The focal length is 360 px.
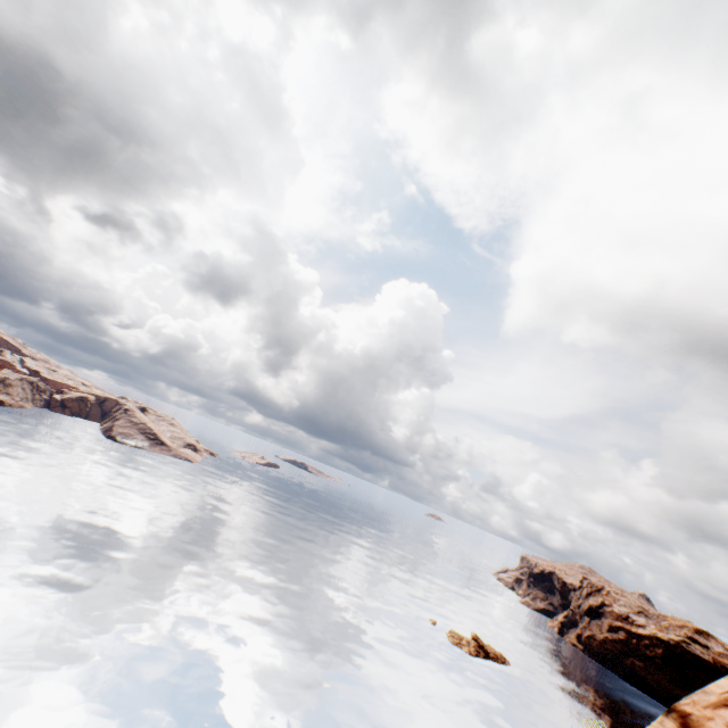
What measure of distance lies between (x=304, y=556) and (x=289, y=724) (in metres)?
44.9

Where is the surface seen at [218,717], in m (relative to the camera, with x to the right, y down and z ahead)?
(-11.08, 26.99, 27.81)

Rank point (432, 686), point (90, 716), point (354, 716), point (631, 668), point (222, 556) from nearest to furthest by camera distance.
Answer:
point (90, 716) < point (354, 716) < point (432, 686) < point (222, 556) < point (631, 668)

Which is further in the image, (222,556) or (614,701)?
(614,701)

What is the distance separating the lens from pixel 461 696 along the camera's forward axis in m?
44.2

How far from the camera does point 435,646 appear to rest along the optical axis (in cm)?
5534

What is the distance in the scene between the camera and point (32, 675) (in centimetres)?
2528

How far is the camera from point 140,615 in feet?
118

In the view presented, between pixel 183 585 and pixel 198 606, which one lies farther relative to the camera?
pixel 183 585

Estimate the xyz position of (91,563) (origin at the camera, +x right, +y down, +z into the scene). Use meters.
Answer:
(-31.08, 22.78, 41.53)

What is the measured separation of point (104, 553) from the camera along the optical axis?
4484 centimetres

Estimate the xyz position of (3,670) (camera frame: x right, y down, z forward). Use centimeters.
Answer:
(-2453, 2088, 2480)

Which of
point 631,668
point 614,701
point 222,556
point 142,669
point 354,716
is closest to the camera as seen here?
point 142,669

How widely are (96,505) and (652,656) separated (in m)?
105

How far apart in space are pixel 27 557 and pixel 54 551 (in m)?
3.18

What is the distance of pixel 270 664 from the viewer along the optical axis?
3622cm

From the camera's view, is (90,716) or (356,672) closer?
(90,716)

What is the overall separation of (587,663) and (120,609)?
90.1 meters

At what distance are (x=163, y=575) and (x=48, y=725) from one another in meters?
23.8

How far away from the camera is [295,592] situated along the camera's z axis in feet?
181

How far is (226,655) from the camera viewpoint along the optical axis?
115ft

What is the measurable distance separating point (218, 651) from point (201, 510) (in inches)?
1850

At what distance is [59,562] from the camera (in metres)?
39.4
